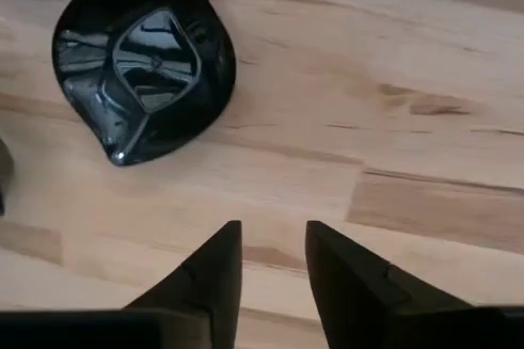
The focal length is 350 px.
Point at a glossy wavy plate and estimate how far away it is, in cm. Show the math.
Position in the image: (145, 67)
Endpoints: (70, 103), (217, 15)
Apparent size = √((217 - 70)² + (103 - 15)²) = 171 px
Physical size ≈ 8.6 cm
Depth = focal length × physical size / apparent size = 350 × 8.6 / 171 = 17.6 cm
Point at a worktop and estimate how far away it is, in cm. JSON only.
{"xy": [453, 122], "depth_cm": 19.2}
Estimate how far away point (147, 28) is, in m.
0.16
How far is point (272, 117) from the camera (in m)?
0.20
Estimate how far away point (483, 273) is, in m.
0.23
